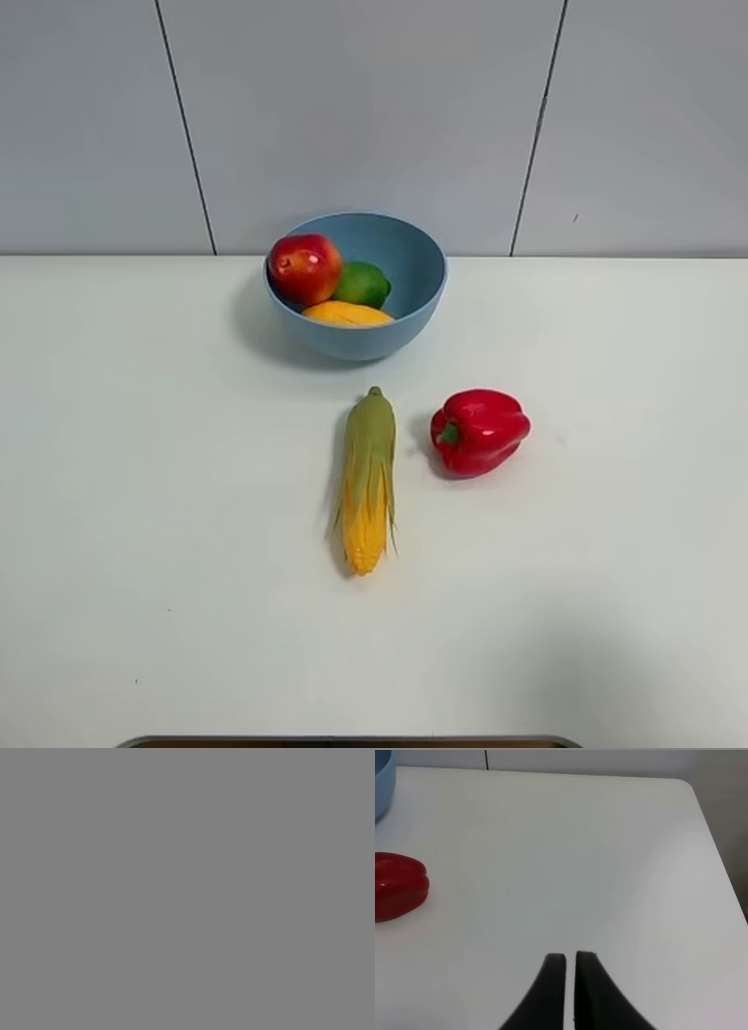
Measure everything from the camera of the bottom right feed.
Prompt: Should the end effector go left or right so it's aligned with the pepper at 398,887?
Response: left

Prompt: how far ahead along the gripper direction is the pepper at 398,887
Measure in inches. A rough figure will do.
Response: 10 inches

